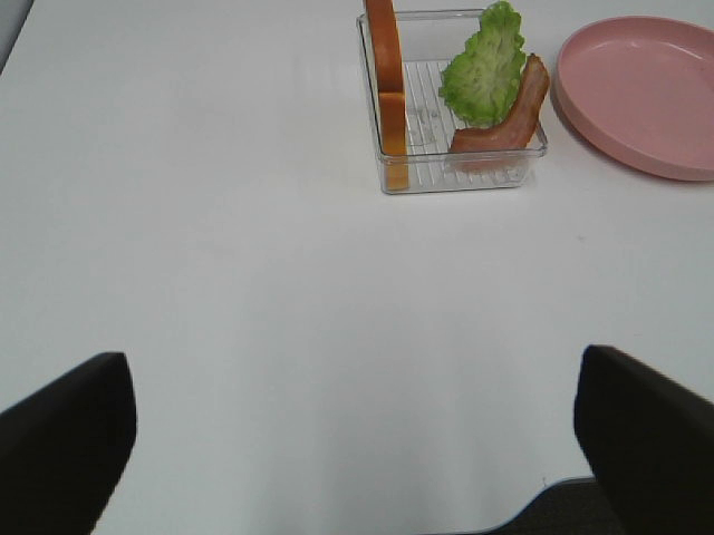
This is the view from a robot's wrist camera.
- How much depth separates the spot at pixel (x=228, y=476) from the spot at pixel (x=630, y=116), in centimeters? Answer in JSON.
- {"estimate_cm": 19.1}
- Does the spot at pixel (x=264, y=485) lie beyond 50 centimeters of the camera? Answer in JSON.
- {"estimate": false}
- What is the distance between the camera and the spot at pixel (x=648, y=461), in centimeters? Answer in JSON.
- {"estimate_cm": 9.6}
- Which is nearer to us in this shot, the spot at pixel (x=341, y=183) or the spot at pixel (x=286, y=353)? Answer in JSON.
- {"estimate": "spot at pixel (x=286, y=353)"}
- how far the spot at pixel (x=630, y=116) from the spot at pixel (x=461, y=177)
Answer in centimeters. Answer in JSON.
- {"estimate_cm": 19.7}
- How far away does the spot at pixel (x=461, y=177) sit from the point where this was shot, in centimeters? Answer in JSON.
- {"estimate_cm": 44.8}
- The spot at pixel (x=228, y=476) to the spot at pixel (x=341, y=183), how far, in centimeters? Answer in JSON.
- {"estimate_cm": 24.2}
